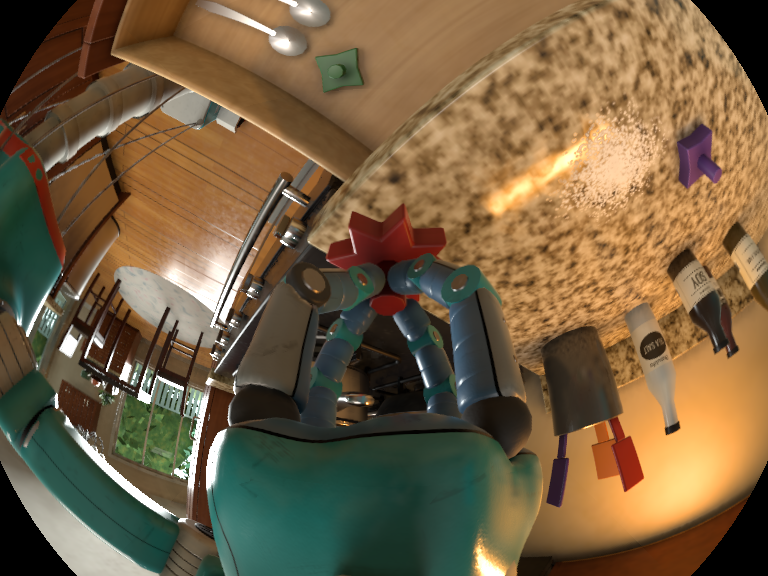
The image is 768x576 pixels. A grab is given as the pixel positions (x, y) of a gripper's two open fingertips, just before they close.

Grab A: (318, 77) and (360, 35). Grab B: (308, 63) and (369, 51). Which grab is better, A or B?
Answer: B

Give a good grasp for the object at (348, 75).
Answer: [[314, 69], [364, 62]]

